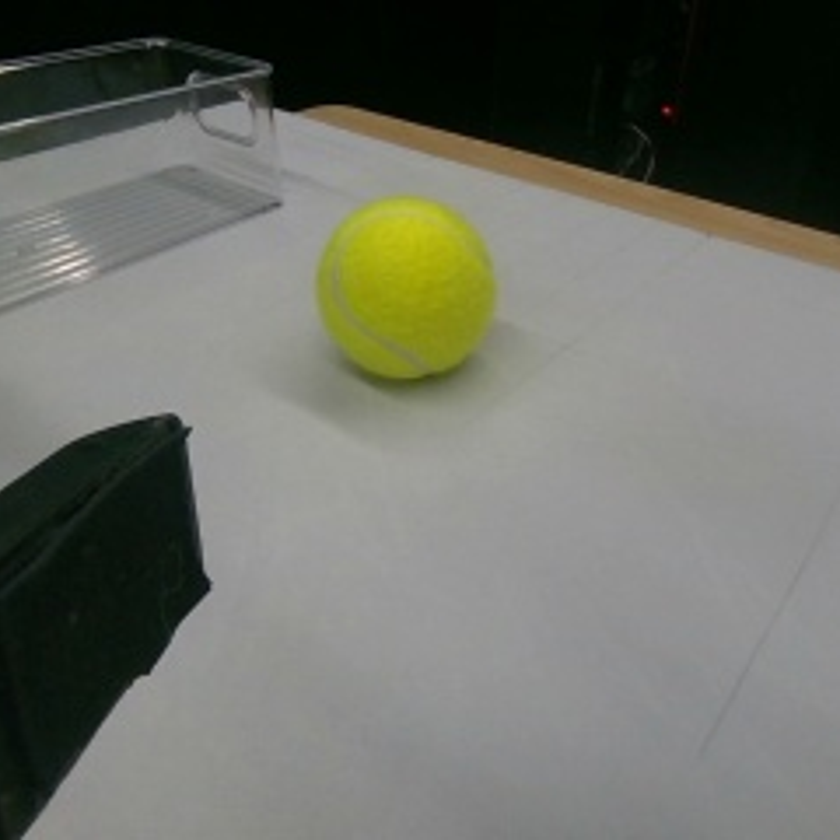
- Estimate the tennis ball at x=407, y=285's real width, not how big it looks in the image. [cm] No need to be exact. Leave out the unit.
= 6
